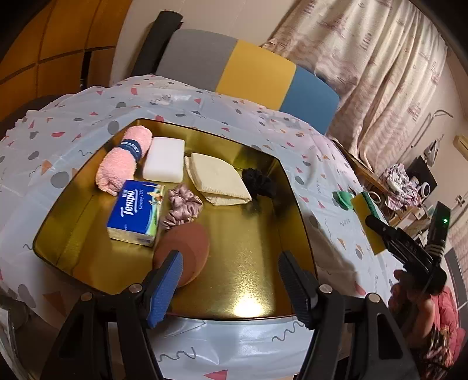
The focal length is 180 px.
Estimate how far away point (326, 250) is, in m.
0.286
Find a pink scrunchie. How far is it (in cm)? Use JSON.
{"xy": [181, 207], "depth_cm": 18.9}
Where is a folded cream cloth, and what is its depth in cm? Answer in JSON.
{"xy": [218, 180], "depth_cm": 25.1}
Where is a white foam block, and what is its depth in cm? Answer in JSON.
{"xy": [164, 159], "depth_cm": 24.5}
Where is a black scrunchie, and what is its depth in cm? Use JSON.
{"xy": [259, 183], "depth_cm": 27.6}
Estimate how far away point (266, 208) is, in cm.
29.1
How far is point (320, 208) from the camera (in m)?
0.386
